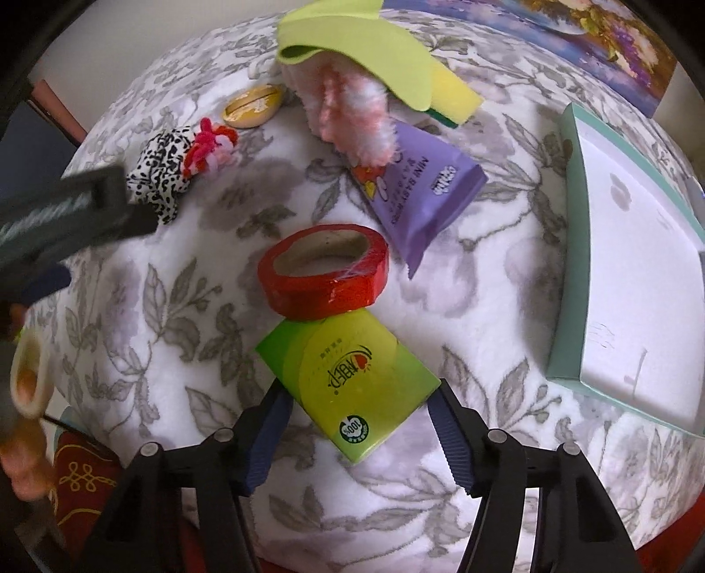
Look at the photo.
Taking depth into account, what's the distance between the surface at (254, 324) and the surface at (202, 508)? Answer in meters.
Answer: 0.103 meters.
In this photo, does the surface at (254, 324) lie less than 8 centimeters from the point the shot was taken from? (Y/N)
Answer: N.
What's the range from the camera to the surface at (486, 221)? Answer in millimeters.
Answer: 139 millimeters.
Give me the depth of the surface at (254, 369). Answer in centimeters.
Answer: 13.2 centimeters.
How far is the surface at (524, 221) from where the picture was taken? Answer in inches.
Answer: 5.4 inches.
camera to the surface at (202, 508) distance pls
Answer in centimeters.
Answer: 4.5 centimeters.
